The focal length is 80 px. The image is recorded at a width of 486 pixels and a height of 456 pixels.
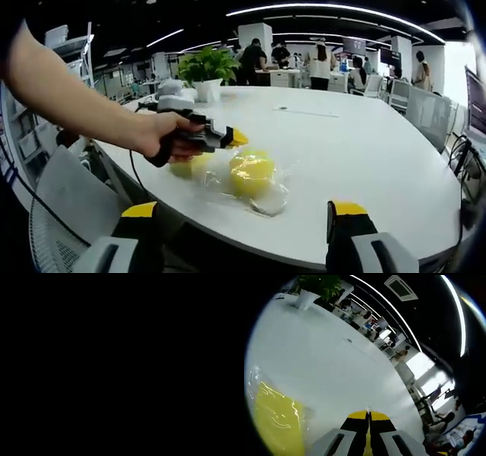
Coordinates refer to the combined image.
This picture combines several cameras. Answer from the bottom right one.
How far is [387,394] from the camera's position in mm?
338

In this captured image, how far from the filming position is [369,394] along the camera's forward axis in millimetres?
243

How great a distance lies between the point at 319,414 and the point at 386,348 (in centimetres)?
319.8

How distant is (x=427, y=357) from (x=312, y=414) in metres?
5.966

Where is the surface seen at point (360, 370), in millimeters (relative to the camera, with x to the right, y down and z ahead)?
(-32, -11, 302)

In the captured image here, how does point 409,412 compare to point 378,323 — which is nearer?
point 409,412

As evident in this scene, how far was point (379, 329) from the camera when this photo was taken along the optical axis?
2.571m

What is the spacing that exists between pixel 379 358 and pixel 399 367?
866mm

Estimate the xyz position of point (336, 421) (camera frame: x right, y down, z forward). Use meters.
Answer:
(-0.057, 0.085, 0.115)

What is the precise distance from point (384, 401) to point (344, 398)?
169 millimetres

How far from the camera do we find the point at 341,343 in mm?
331

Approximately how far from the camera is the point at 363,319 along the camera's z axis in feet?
6.807

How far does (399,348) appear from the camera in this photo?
6278 millimetres

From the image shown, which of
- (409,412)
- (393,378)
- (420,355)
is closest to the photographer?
(409,412)

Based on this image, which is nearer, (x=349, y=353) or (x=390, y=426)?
(x=390, y=426)

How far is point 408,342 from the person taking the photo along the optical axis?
5.869 metres

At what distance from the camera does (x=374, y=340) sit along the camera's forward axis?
2.635m
